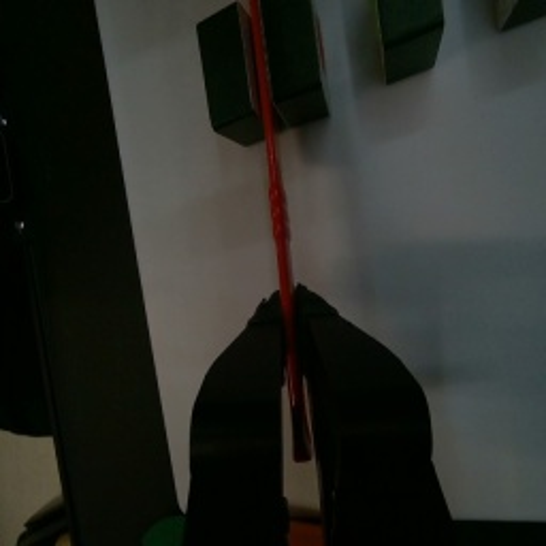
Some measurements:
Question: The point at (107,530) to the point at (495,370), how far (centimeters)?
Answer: 26.8

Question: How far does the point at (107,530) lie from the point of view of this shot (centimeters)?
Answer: 24.6

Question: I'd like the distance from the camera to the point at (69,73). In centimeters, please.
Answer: 21.5

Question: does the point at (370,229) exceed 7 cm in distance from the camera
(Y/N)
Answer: Y

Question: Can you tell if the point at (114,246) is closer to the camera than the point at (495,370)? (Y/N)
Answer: N

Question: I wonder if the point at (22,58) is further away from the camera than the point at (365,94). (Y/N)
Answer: Y

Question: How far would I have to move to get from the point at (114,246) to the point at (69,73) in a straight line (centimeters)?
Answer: 8.9

